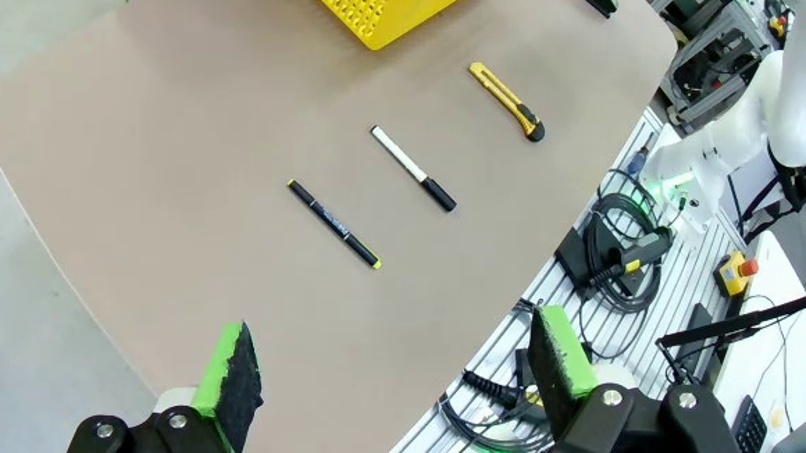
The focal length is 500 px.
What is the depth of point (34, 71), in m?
0.495
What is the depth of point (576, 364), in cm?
10.4
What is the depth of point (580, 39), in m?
0.824
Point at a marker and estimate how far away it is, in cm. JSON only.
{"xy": [424, 179], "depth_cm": 59.6}
